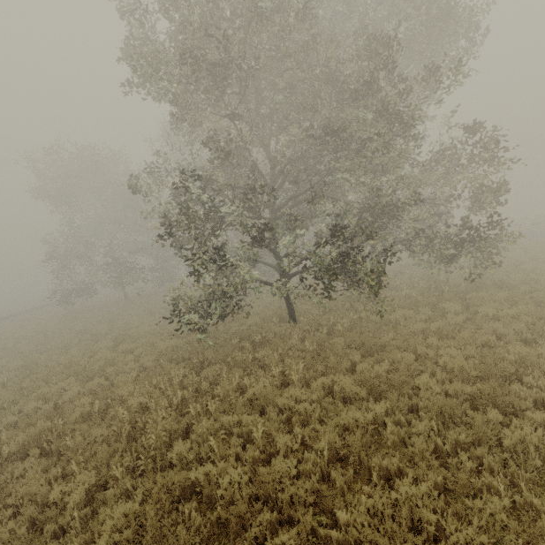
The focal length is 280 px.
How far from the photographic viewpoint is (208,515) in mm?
4404

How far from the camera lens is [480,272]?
11626 mm

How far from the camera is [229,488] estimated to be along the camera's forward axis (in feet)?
15.7

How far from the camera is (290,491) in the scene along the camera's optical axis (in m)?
4.42

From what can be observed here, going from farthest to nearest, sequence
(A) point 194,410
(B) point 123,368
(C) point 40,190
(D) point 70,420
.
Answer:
(C) point 40,190 > (B) point 123,368 > (D) point 70,420 > (A) point 194,410

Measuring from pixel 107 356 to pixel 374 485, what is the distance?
12.5 m

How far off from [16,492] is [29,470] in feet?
2.02

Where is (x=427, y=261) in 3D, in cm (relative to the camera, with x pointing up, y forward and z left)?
(47, 1309, -717)

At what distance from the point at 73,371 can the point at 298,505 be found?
11.8 meters

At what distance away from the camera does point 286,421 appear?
6.78 metres

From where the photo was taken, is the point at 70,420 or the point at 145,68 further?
the point at 145,68

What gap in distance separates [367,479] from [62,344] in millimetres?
18575

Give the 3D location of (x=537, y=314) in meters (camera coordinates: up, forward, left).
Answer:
(-1.40, 9.21, -8.65)

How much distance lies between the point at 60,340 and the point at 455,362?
814 inches

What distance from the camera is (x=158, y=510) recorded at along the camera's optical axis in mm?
4316

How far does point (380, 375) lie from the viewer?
6980 millimetres

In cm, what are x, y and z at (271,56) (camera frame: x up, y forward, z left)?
(760, 1002, 3)

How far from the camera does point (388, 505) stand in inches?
153

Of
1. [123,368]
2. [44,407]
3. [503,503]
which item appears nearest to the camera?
[503,503]

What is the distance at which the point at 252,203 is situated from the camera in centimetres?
1006

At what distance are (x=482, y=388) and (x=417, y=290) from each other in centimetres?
1019

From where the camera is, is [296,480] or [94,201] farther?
[94,201]
